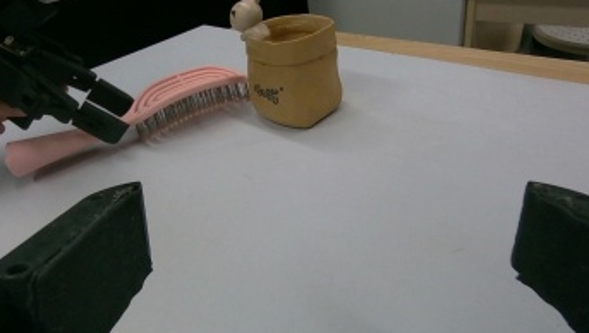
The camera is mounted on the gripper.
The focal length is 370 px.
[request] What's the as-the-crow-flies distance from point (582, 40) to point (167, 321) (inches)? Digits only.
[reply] 75.6
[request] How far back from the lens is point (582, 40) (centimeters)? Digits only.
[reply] 151.9
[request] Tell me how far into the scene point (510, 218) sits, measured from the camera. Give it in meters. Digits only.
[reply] 0.206
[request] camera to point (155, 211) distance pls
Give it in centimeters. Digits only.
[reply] 26.4
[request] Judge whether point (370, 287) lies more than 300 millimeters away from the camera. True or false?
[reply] false
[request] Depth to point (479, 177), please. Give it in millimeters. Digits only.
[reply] 237
